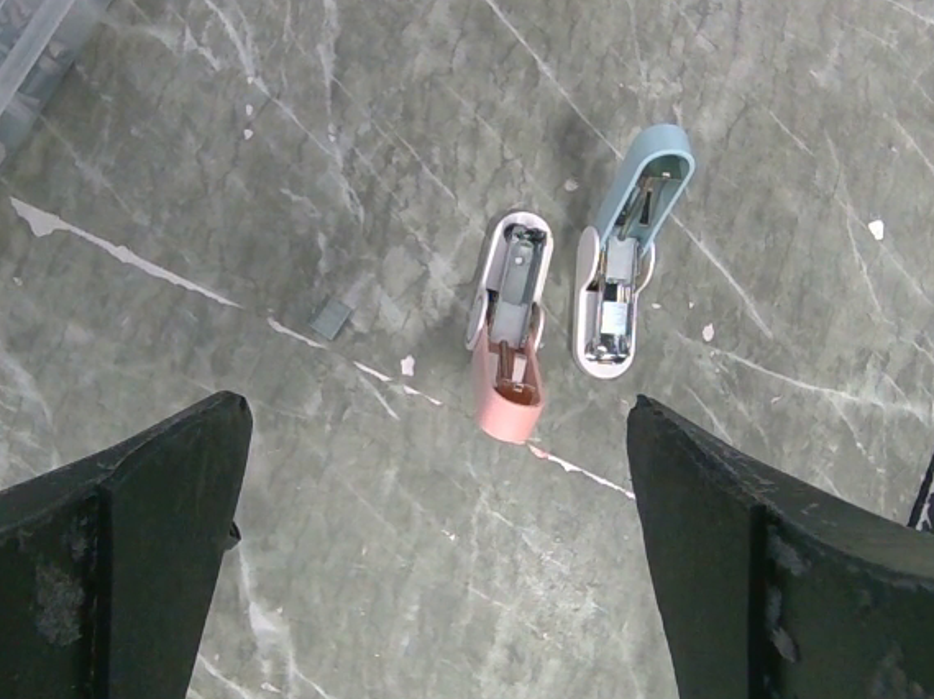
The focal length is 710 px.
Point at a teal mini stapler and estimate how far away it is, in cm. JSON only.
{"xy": [657, 168], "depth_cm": 26.8}
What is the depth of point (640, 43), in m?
0.339
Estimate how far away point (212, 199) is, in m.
0.301
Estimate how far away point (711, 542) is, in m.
0.098
